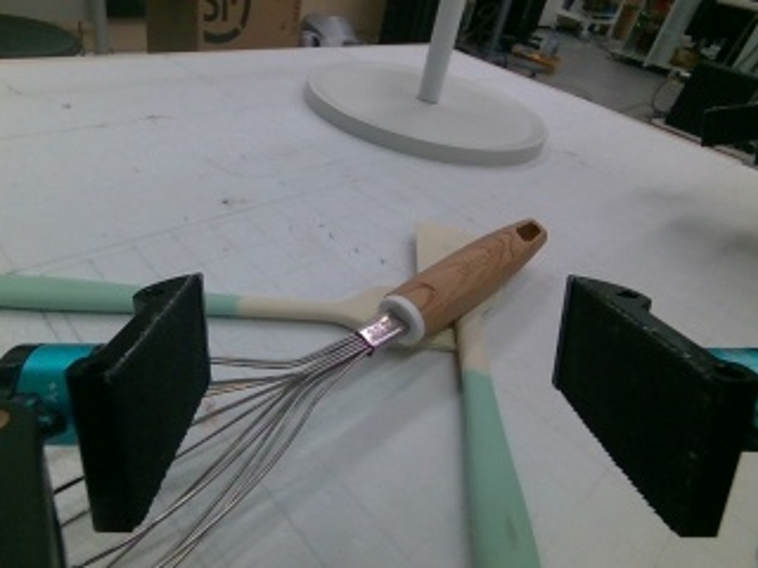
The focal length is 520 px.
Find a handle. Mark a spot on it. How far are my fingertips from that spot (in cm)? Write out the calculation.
Where the fingertips would meet: at (378, 317), depth ≈ 11.4 cm
Handle: at (453, 285), depth ≈ 20.2 cm
Ahead = object depth - fingertip depth = 20.2 - 11.4 = 8.8 cm
Right of the fingertips ≈ 3.7 cm
Down from the fingertips ≈ -0.7 cm
Total distance = √(ahead² + right² + down²) = √(8.8² + 3.7² + (-0.7)²) = 9.6 cm
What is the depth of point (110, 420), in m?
0.068
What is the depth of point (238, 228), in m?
0.256
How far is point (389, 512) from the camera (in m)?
0.151
